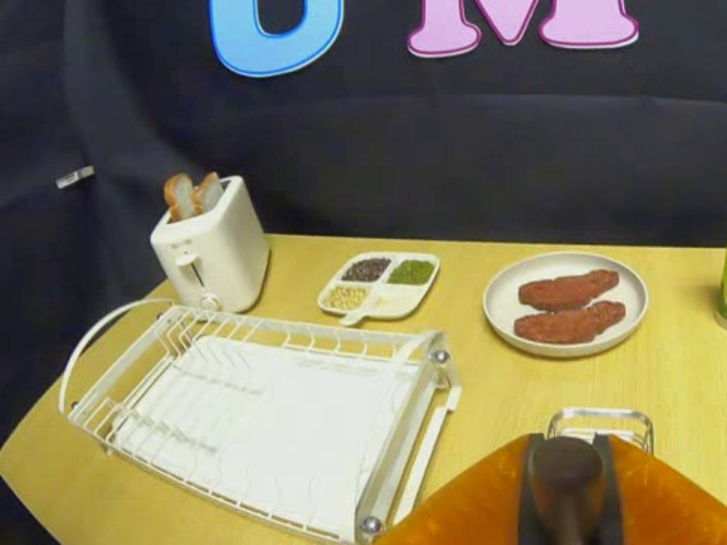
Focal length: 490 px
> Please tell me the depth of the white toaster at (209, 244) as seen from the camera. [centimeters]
65.0 centimeters from the camera.
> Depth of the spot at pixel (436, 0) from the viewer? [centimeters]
Depth: 62.1 centimeters.
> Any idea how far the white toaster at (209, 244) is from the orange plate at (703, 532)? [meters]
I get 0.652 meters.
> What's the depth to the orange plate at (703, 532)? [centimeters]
Maybe 6.9 centimeters.
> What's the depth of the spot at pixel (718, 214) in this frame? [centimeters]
63.0 centimeters.
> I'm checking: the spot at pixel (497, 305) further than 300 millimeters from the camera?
Yes.
